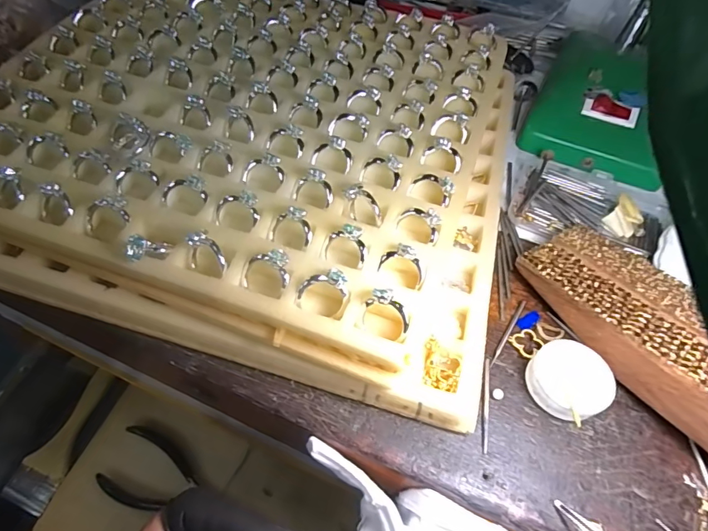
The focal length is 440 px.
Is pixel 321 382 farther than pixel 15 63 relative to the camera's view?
No

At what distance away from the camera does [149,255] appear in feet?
0.579

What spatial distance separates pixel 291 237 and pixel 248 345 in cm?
5.4

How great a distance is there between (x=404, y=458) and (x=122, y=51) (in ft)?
0.867

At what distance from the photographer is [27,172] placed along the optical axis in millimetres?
198

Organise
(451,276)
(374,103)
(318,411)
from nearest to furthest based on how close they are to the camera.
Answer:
(318,411) → (451,276) → (374,103)

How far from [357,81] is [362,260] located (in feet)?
0.433

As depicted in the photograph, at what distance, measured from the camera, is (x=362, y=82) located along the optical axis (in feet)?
0.875

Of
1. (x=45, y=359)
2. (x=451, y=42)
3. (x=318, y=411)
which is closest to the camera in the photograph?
(x=318, y=411)

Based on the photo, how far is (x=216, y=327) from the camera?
182mm

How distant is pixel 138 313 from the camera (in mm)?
191

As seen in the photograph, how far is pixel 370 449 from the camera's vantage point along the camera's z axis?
17.8cm

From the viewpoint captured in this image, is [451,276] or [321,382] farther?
[451,276]

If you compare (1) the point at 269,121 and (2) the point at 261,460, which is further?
(2) the point at 261,460

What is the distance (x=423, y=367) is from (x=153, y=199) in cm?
13.9

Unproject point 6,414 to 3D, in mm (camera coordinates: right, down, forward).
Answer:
(-286, 122, 347)

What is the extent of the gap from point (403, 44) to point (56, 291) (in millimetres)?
247

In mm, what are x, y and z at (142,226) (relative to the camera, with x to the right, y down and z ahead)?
(-92, -17, 189)

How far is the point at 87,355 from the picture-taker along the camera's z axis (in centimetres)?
38.1

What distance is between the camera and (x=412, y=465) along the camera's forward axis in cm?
17.7

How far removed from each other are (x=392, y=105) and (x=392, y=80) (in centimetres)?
2.3

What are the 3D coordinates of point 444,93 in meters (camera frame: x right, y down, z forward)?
(0.052, -0.100, 0.265)

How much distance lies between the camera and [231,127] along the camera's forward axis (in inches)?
9.12
